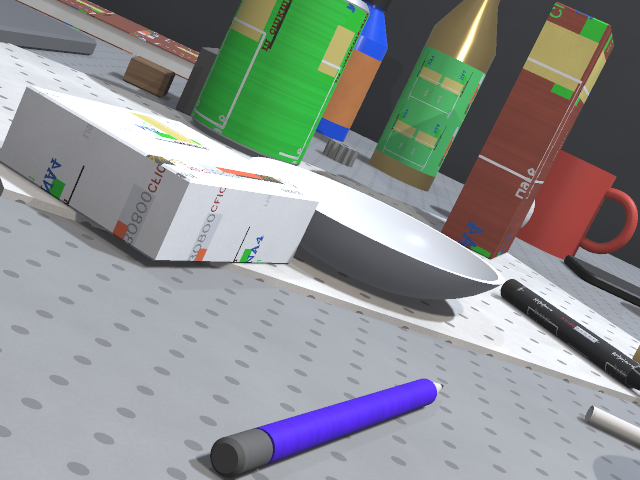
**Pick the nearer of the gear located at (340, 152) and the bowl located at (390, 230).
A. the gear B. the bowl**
B. the bowl

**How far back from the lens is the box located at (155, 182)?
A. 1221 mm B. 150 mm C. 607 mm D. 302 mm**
D. 302 mm

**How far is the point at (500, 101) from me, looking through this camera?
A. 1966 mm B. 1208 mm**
B. 1208 mm

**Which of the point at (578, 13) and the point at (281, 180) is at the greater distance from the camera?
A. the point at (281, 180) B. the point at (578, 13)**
B. the point at (578, 13)

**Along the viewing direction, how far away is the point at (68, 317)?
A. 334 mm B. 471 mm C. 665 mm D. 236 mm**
D. 236 mm

